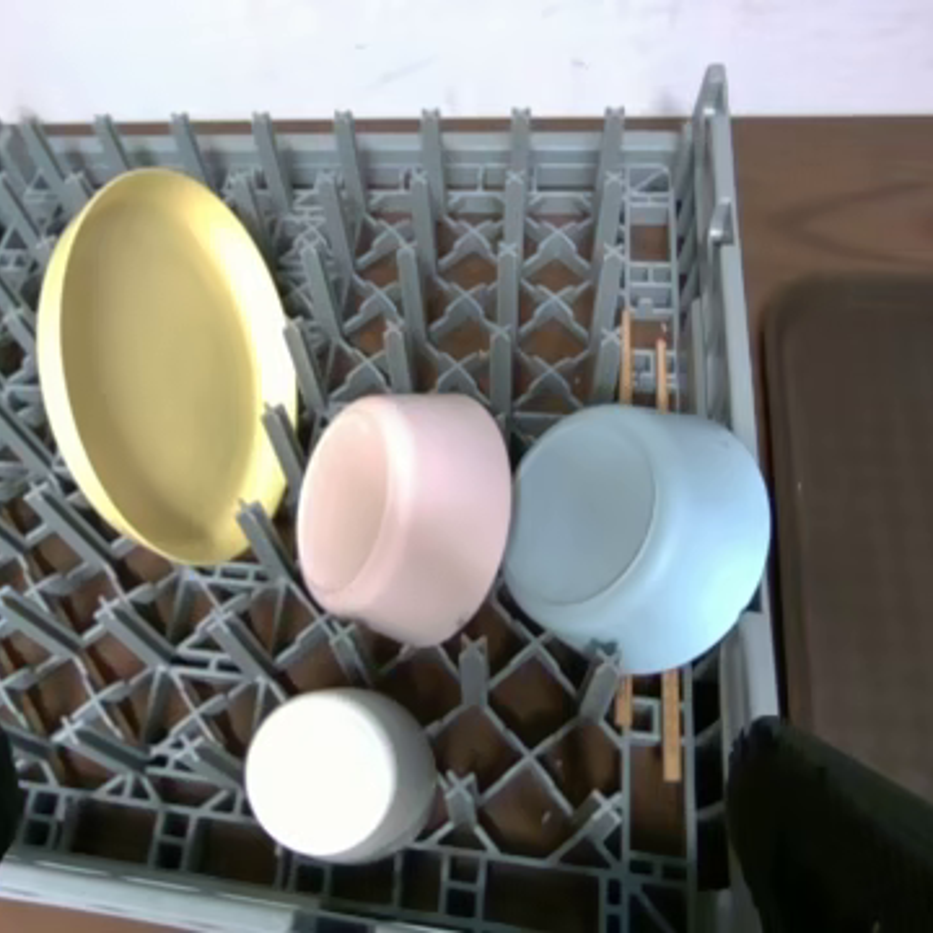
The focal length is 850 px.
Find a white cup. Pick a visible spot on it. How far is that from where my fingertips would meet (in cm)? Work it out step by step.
Where the fingertips would meet: pixel (353, 765), depth ≈ 9.5 cm
White cup: pixel (340, 763), depth ≈ 30.5 cm
Forward = object depth - fingertip depth = 30.5 - 9.5 = 21.0 cm
Right of the fingertips ≈ -0.7 cm
Down from the fingertips ≈ 7.4 cm
Distance = √(forward² + right² + down²) = √(21.0² + (-0.7)² + 7.4²) = 22.3 cm
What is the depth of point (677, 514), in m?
0.316
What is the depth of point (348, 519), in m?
0.365
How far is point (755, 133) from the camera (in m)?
0.575
